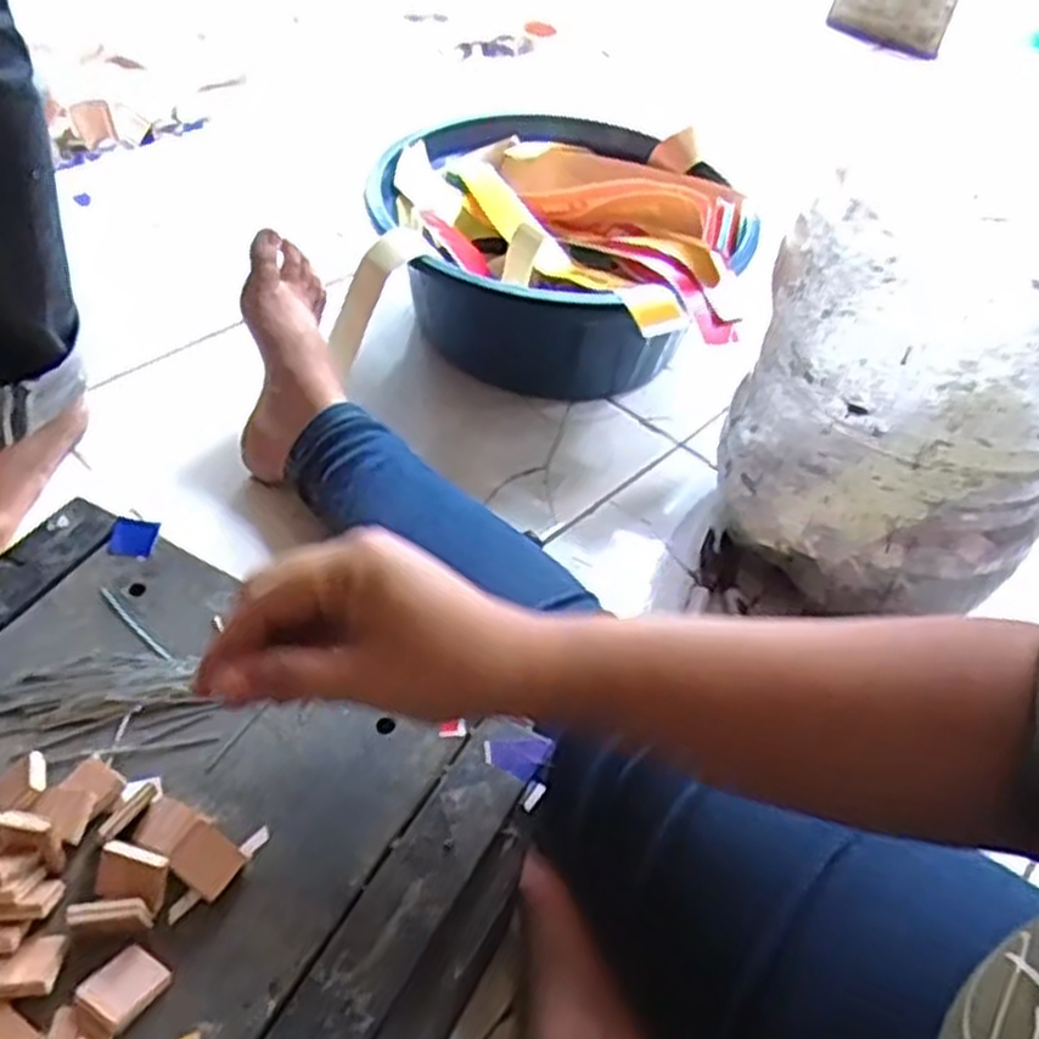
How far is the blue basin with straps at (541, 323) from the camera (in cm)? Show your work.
Edges: (376, 162), (647, 162)
Actual size ≈ 26.8 cm
Size in pixels = 647 − 376 = 271 px
Focal length ≈ 960 px
Depth = focal length × actual size ÷ size in pixels = 960 × 26.8 ÷ 271 = 94.9 cm
